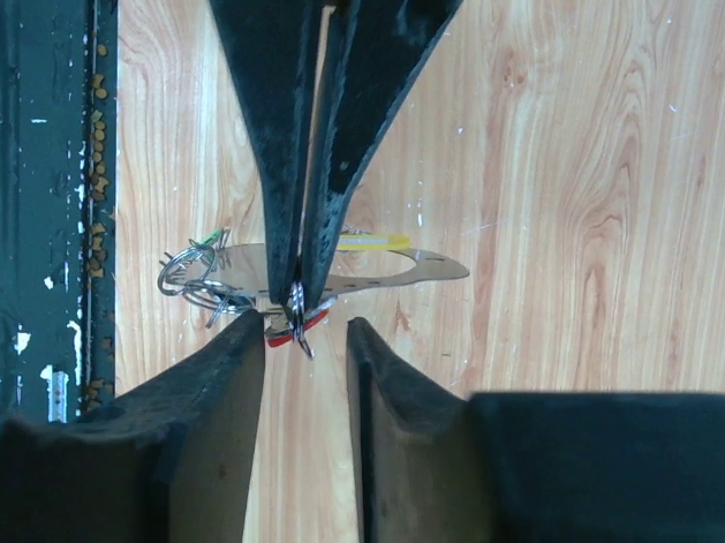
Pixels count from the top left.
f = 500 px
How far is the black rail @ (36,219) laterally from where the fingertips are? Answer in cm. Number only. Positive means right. -18.3
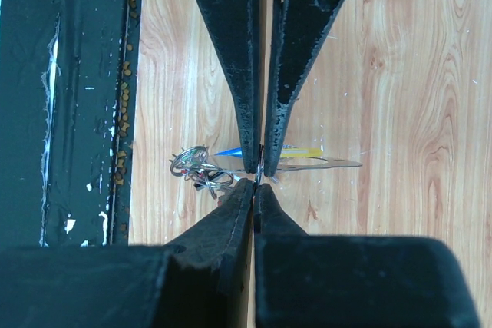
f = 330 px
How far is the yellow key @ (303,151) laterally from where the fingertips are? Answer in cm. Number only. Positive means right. 4.7
